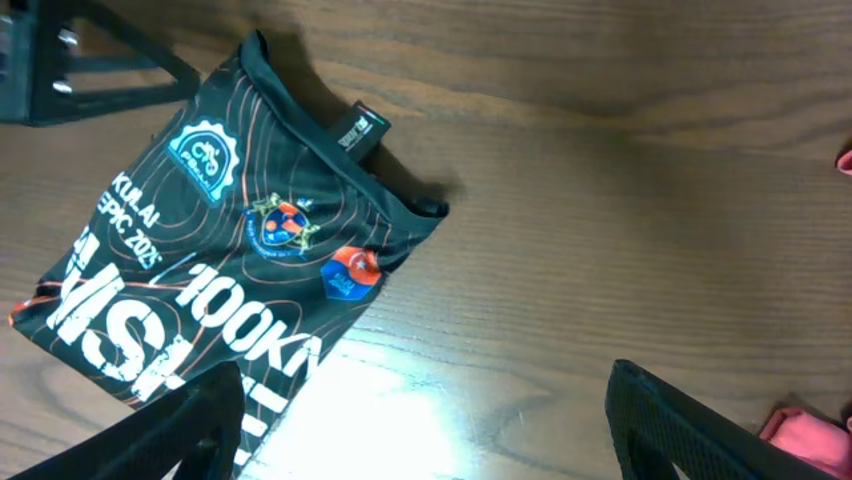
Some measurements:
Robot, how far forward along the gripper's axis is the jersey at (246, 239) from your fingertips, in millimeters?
174
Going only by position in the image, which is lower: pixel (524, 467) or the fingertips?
pixel (524, 467)
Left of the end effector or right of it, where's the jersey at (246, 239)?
left
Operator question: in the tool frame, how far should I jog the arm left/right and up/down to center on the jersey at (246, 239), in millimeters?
left: 111, then down: 42
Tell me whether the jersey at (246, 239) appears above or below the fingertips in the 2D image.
above
